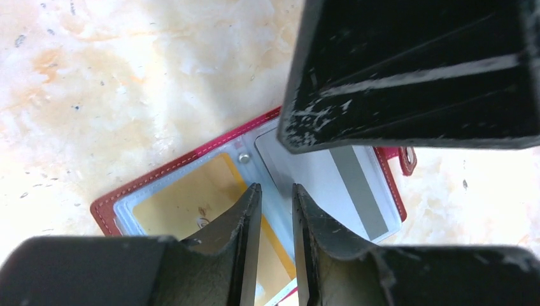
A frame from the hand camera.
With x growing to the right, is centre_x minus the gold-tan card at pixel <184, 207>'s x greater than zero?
Yes.
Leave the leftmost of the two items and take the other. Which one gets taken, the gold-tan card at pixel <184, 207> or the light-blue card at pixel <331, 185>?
The light-blue card.
